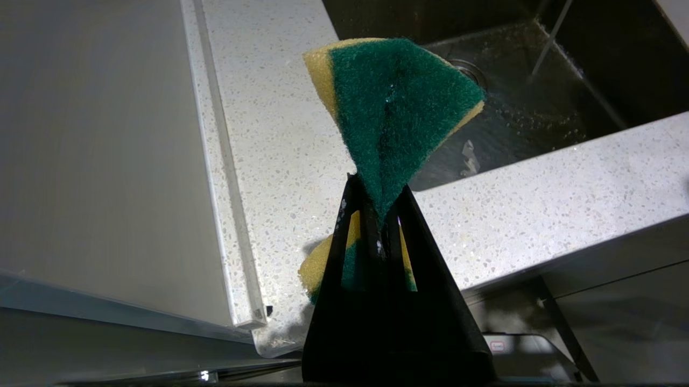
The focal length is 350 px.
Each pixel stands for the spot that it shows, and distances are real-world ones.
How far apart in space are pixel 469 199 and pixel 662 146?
0.203m

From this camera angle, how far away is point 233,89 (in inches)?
15.35

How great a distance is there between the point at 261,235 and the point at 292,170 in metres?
0.073

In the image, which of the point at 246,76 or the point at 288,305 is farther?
the point at 246,76

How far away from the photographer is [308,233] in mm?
319

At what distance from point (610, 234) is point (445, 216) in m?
0.145

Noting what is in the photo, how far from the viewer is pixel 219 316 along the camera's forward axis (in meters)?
0.238

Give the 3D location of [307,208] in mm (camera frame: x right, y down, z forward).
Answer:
(-36, 10, 330)

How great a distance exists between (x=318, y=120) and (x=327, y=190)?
3.30 inches

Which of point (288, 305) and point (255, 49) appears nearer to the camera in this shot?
point (288, 305)

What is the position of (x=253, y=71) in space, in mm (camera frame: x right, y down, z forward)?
(-106, -147, 403)

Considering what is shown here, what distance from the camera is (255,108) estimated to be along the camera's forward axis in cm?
38.0

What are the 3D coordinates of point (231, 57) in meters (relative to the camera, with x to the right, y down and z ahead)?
(-0.135, -0.166, 0.411)

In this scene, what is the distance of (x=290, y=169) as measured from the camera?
1.142ft

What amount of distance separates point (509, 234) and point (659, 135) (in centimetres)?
19.4

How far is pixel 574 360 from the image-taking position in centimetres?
95.7

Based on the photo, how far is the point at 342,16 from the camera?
517mm

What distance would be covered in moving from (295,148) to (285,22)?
190mm

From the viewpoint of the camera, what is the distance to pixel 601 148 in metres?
0.347

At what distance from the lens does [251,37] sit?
16.83 inches
